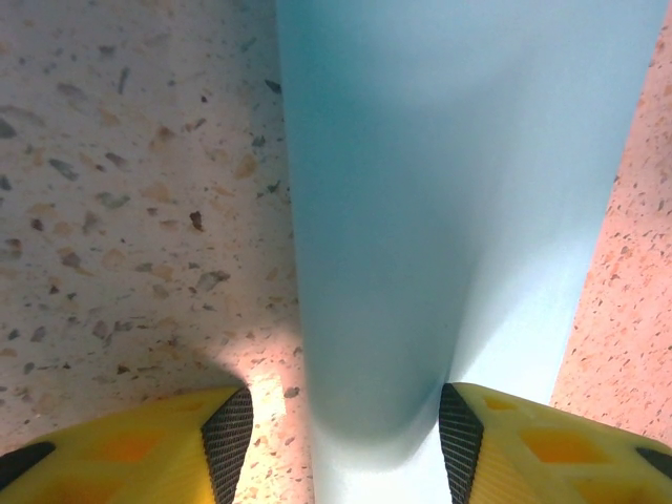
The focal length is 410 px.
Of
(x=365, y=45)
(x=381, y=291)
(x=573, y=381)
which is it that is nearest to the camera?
(x=365, y=45)

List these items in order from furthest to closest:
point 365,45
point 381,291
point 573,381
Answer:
1. point 573,381
2. point 381,291
3. point 365,45

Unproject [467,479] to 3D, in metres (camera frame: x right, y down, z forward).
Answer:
(0.024, 0.042, 0.074)

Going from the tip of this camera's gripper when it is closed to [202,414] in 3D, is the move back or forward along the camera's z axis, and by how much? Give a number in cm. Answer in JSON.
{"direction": "back", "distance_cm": 2.0}

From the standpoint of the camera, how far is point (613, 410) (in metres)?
0.171

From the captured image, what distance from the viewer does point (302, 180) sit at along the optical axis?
70 millimetres

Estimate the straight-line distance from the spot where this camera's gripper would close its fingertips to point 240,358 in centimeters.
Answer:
2.5

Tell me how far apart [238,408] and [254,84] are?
0.211 feet

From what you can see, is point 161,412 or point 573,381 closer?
point 161,412

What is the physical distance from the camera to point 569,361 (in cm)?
13.8

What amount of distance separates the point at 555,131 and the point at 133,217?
0.080 metres

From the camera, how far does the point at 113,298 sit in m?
0.070

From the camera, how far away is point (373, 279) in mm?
79

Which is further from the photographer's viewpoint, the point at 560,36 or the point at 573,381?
the point at 573,381

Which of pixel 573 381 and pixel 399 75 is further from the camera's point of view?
pixel 573 381

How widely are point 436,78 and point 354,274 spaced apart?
0.120 feet

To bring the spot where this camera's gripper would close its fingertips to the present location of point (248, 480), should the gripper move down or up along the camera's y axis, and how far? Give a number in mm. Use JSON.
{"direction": "down", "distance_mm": 24}

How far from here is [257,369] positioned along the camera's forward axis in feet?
0.291

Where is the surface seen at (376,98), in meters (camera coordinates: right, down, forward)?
(0.006, -0.023, 0.062)

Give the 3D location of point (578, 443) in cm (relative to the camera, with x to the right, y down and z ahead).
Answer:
(3.9, 3.1, 6.5)

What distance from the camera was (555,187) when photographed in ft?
0.286

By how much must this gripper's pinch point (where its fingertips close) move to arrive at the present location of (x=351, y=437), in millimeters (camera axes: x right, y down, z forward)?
(2, 11, 7)

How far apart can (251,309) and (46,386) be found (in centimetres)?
3.8

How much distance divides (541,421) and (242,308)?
5.8cm

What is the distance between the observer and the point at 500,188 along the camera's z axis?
0.079 metres

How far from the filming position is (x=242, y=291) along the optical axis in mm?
79
